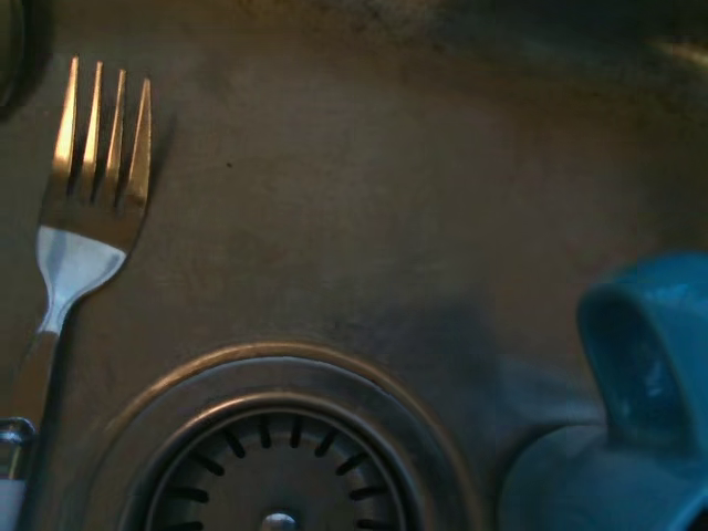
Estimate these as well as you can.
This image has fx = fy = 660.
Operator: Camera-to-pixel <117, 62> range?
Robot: 19.8 cm.
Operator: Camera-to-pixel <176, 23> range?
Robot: 20.0 cm.
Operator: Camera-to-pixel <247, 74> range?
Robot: 20.0 cm.
